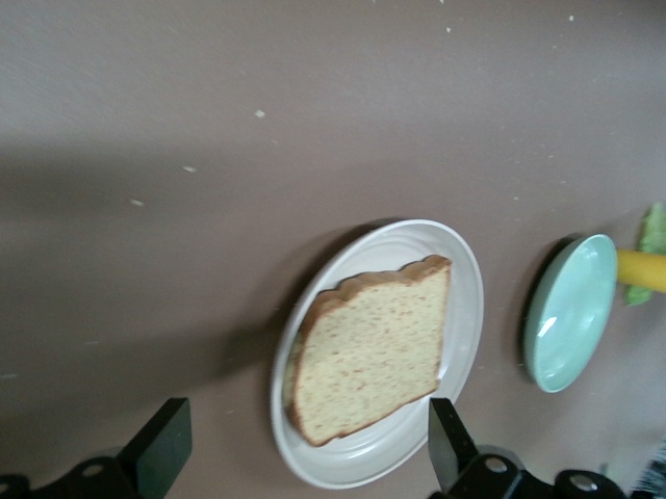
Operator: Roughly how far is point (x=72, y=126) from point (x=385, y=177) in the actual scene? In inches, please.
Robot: 7.2 in or so.
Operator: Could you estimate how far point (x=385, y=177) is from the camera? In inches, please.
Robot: It's about 11.0 in away.
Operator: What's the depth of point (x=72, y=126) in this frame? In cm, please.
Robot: 16.6 cm or so.
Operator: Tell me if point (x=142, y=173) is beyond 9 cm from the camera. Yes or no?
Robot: yes
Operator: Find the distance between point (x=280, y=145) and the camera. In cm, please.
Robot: Roughly 22.6 cm.
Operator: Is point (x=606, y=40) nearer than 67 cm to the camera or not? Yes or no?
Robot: yes
